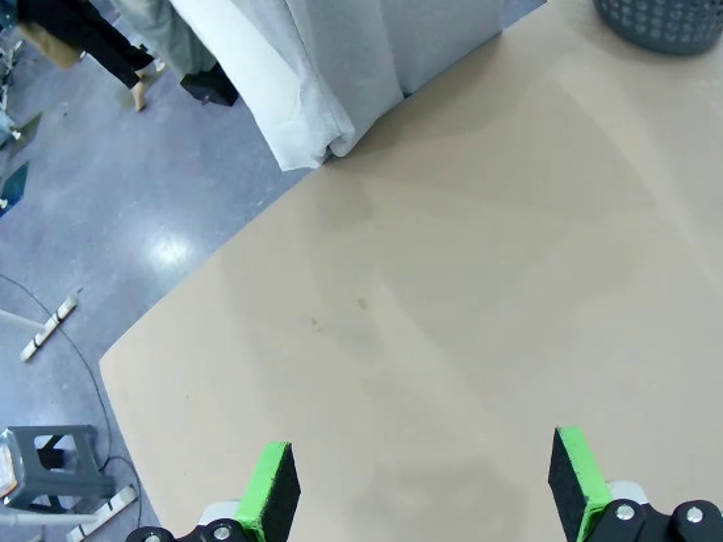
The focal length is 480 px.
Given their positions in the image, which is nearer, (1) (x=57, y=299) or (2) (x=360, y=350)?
(2) (x=360, y=350)

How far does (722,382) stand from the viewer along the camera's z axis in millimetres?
349

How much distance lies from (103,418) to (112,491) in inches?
11.64

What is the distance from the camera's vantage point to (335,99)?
46.7 centimetres

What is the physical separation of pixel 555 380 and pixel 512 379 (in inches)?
1.64

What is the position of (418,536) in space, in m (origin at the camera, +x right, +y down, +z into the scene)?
(0.054, 0.252, 0.403)

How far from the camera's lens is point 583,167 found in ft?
1.525

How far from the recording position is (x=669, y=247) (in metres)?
0.407

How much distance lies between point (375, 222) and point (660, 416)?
35.9 centimetres

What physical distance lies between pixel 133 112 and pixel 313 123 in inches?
86.40

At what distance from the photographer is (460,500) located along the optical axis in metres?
0.402

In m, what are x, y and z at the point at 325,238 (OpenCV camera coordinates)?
(-0.041, -0.037, 0.541)

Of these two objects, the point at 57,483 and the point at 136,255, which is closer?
the point at 57,483

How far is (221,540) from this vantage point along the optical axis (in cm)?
8.9

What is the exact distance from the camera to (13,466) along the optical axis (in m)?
1.231

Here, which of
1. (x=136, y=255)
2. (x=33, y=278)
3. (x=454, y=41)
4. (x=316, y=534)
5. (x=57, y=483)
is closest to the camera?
(x=316, y=534)

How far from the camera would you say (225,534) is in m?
0.091

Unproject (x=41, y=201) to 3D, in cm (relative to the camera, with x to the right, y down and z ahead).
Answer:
(-185.7, -41.9, 230.5)

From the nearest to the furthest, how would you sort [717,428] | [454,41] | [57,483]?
[717,428], [454,41], [57,483]

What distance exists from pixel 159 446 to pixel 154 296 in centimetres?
134.3

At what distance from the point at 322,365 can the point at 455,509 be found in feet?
0.661

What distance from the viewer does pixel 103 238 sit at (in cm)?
197.6

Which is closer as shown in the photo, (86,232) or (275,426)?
(275,426)
